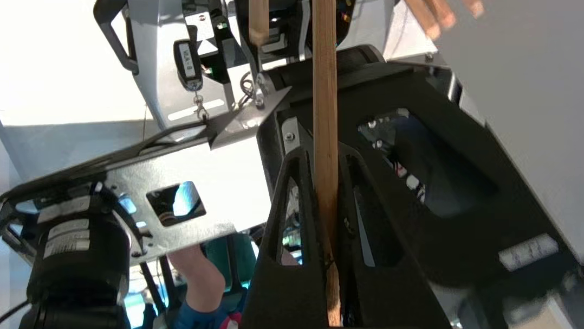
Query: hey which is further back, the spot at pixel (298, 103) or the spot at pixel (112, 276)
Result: The spot at pixel (298, 103).
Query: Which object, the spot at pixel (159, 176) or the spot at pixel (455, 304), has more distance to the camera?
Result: Farther: the spot at pixel (159, 176)
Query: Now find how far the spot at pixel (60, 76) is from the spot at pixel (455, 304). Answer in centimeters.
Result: ~98.0 cm
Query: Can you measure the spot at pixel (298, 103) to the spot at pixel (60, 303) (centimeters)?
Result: Best guess: 28.8 cm.
